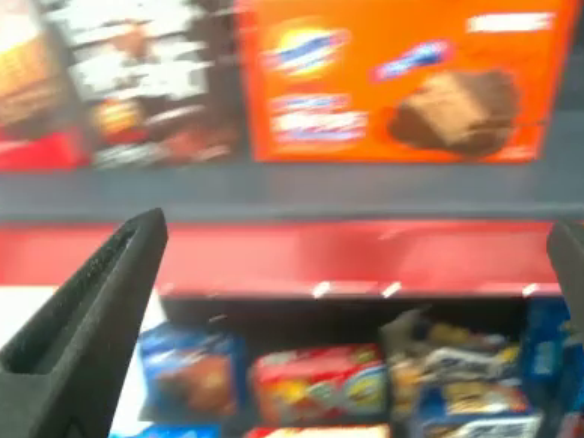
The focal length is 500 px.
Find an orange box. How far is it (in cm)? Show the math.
Position in the image: (402, 71)
Opposite edges: (246, 72), (559, 72)
Span in pixels = 559 − 246 = 313 px
True span ≈ 17.4 cm
Distance from the camera = focal length × true span ÷ span in pixels = 500 × 17.4 ÷ 313 = 27.8 cm
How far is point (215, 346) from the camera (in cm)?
58.0
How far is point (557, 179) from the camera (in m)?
0.293
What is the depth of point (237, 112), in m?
0.299
